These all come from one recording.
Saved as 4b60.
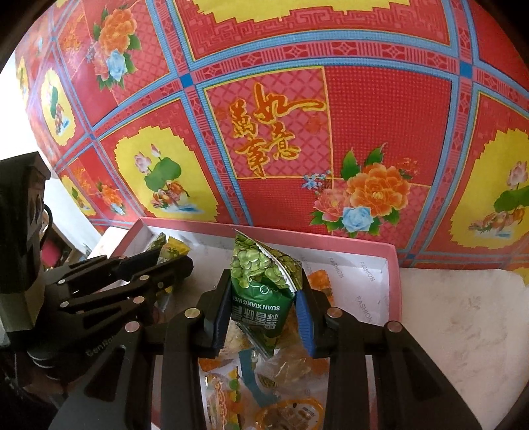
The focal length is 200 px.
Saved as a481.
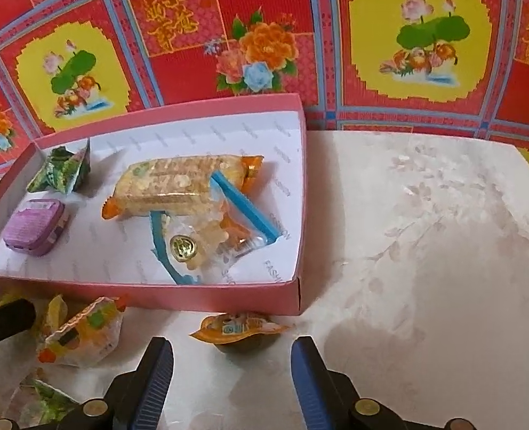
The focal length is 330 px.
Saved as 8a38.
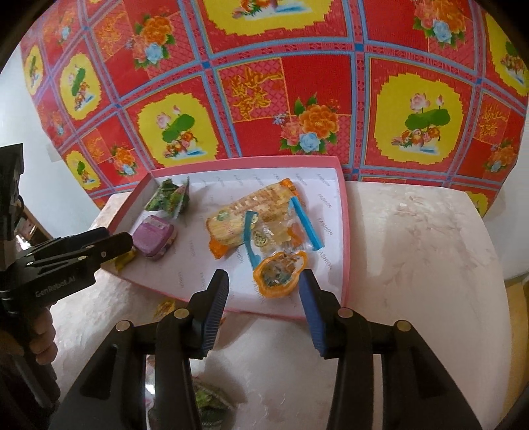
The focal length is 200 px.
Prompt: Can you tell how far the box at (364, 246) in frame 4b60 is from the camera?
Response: 137 mm or so.

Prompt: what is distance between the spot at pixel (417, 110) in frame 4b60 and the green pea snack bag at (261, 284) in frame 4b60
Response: Looks like 117 mm.

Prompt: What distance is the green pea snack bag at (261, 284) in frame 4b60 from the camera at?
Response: About 96 mm from the camera.

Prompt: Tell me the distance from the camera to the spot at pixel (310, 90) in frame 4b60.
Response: Depth: 81 mm.

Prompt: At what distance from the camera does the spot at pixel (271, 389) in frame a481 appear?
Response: Somewhere near 131 mm.

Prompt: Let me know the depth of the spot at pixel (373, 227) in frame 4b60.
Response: It's about 132 mm away.

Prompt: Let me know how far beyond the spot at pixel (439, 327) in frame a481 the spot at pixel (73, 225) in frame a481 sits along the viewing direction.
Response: Around 85 mm deeper.

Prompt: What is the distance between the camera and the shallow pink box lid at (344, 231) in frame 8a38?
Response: That's 159 mm.

